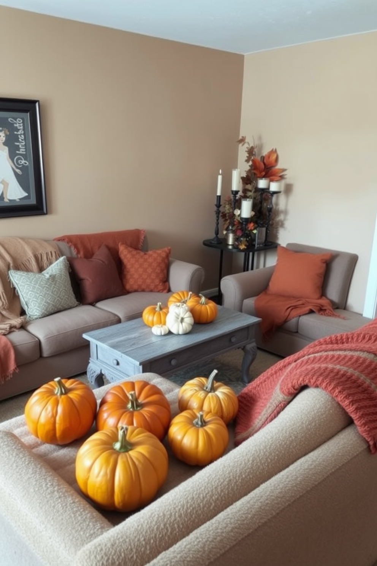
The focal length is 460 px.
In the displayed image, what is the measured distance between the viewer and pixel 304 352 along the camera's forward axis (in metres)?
1.55

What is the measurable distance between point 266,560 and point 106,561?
0.31m

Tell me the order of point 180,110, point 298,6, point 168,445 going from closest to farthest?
point 168,445 → point 298,6 → point 180,110

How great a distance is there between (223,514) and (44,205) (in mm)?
3004

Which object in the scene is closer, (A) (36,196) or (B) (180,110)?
(A) (36,196)

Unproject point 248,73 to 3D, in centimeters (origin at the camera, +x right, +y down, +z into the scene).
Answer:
(58, -201, 438)

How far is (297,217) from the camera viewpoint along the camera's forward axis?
418 centimetres

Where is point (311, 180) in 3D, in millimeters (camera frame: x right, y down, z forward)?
(1083, -903, 4008)

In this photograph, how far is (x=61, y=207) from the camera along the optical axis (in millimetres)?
3588

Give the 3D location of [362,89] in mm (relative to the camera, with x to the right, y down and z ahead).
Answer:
(1355, -1500, 3549)

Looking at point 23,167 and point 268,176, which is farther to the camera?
point 268,176

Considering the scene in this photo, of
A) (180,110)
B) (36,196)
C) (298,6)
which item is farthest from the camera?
(180,110)

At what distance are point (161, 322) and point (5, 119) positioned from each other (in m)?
1.82

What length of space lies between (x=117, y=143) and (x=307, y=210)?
176 centimetres

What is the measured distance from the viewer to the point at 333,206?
3889 millimetres

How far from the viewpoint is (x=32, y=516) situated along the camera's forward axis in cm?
106

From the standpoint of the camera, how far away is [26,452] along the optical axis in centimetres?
132

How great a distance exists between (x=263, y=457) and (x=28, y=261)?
255 centimetres

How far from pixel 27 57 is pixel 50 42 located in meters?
0.22

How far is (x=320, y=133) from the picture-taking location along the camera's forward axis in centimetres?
387

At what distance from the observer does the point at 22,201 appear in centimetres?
335

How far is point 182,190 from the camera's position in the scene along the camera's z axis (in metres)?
4.32
